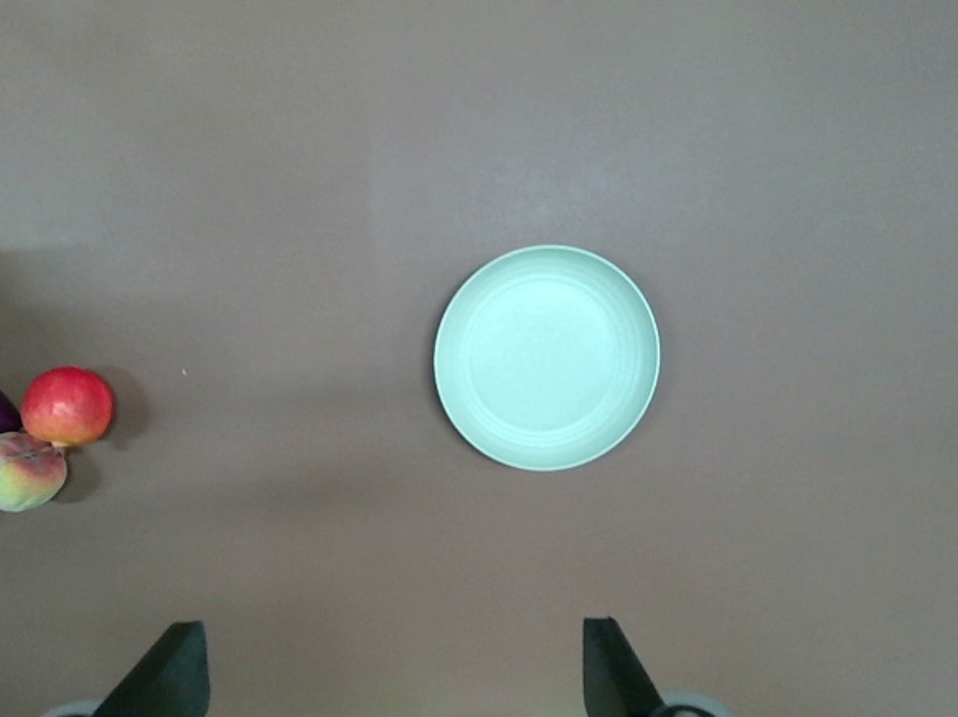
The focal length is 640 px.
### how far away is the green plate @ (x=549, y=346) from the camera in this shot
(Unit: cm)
65.4 cm

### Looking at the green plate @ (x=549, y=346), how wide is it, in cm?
22.7 cm

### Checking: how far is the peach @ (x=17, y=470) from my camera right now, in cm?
61.8 cm

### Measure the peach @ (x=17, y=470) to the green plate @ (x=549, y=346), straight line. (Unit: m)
0.541 m

